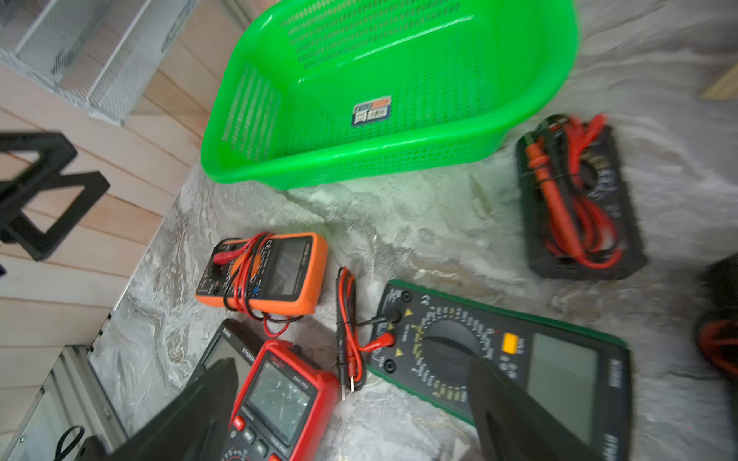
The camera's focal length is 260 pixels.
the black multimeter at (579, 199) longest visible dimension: 121 mm
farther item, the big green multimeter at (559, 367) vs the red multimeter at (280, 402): the red multimeter
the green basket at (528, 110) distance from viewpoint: 172 mm
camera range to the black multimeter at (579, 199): 189 mm
